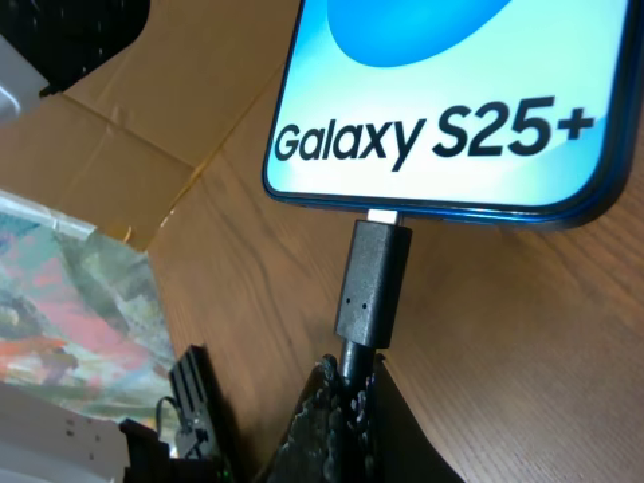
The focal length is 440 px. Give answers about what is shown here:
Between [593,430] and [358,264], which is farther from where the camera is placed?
[593,430]

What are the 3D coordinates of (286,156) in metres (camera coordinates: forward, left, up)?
(0.108, 0.009, 0.021)

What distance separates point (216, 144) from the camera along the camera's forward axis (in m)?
0.857

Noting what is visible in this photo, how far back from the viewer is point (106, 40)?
0.188m

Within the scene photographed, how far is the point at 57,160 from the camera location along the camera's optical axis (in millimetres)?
756

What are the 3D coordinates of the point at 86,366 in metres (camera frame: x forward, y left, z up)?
(1.039, 0.553, -0.296)

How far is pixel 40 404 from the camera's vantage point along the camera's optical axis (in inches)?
13.49

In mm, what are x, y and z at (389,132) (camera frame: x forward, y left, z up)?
(87, -14, 22)

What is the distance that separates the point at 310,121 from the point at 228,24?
29.34 inches

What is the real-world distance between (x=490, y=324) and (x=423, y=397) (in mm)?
90

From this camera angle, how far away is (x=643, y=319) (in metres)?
0.301

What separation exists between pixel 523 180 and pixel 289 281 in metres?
0.514

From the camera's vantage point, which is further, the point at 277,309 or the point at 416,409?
the point at 277,309

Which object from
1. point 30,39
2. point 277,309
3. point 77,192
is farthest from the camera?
point 77,192

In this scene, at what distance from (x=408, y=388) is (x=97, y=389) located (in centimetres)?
96.3

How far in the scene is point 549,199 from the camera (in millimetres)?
67

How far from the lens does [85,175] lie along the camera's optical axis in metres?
0.791

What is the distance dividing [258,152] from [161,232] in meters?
0.289

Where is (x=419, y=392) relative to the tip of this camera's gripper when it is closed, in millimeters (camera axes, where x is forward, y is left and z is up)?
(300, -86, -103)

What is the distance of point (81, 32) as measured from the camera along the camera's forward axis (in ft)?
0.597

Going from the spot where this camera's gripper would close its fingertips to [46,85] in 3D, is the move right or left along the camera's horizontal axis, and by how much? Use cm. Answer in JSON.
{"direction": "left", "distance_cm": 12.1}

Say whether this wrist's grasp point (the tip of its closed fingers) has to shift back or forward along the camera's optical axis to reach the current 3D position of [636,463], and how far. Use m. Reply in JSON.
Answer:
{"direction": "forward", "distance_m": 0.180}

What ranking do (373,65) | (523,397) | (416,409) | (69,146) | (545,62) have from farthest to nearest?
(69,146), (416,409), (523,397), (373,65), (545,62)

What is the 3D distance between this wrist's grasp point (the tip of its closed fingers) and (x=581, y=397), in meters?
0.295

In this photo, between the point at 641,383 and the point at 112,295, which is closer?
the point at 641,383

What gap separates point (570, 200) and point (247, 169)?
2.366ft

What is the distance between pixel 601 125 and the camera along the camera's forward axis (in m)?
0.064
